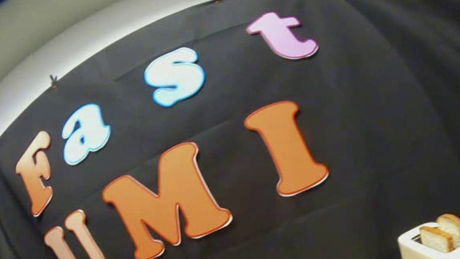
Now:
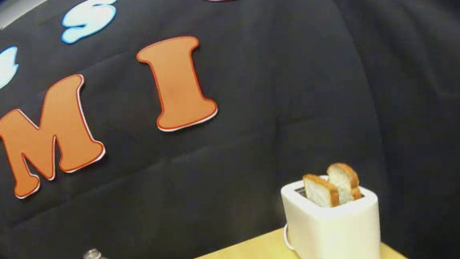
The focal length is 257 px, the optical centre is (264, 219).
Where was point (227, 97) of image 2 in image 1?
[333, 158]
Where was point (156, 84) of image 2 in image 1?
[270, 151]
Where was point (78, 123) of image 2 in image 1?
[201, 192]
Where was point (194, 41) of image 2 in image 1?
[293, 105]
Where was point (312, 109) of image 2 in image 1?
[403, 160]
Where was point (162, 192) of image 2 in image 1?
[288, 248]
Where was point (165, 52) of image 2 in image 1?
[270, 118]
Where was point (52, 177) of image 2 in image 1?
[178, 243]
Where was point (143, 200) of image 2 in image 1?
[271, 256]
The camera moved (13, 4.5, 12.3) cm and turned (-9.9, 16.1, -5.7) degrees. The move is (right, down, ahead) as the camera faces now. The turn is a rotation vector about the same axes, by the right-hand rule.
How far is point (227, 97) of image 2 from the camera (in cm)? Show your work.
Match in image 1: (333, 158)
Lens distortion: too large to triangulate
Depth ~ 62.7 cm
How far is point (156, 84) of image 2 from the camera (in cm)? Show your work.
Match in image 1: (270, 151)
Lens distortion: too large to triangulate
Depth ~ 55.8 cm
